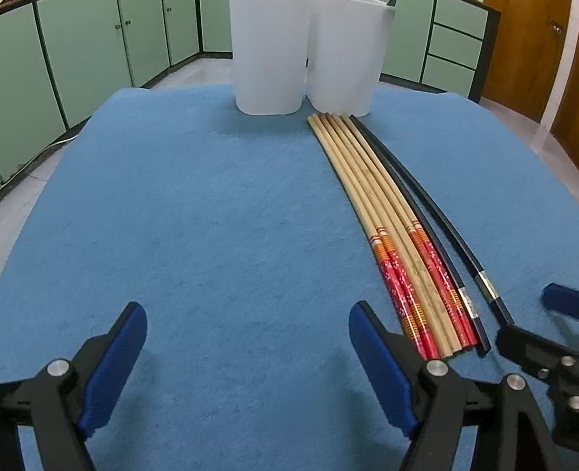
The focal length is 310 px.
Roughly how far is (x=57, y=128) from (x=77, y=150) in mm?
1271

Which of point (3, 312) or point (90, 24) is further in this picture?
point (90, 24)

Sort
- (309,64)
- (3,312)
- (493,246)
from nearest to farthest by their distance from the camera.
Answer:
(3,312) < (493,246) < (309,64)

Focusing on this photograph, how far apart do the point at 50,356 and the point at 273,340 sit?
11.7 centimetres

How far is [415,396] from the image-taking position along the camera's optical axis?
0.228 ft

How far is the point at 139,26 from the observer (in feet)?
4.26

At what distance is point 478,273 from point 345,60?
0.21m

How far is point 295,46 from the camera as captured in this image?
0.741ft

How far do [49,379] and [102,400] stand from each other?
0.63 inches

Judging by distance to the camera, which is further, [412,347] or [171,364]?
[171,364]

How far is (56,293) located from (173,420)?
0.10m

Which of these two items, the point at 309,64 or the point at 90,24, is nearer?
the point at 309,64

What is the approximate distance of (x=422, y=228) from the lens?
189 millimetres

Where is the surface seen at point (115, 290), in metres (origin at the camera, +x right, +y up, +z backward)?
(-0.093, -0.031, -0.145)

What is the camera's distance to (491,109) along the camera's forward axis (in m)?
1.92

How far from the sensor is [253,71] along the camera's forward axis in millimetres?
242

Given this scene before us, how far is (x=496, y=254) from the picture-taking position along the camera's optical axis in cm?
18.4

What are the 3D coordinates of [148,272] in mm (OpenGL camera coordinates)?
(-77, -21, -156)

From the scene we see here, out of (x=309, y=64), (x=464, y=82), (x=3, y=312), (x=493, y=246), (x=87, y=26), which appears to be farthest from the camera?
(x=464, y=82)

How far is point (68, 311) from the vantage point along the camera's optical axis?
0.13 metres

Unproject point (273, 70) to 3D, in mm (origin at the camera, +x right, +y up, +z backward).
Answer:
(-11, 144, -242)

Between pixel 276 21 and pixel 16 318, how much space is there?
11.08 inches

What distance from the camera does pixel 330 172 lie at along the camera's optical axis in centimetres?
22.7
